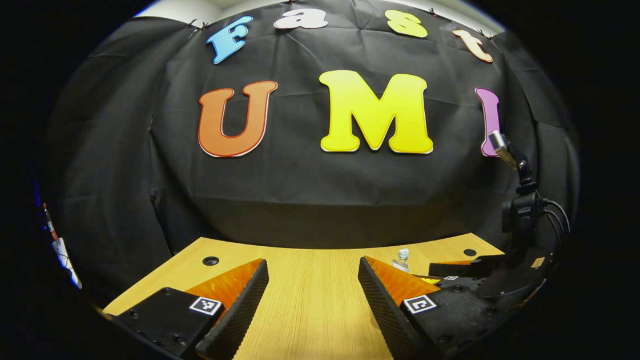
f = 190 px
From this vantage point, how far off is pixel 437,202? (in centimetres) Round it. Pixel 437,202 sits about 51 centimetres away.
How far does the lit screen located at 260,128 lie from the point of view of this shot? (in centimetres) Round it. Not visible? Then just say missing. missing
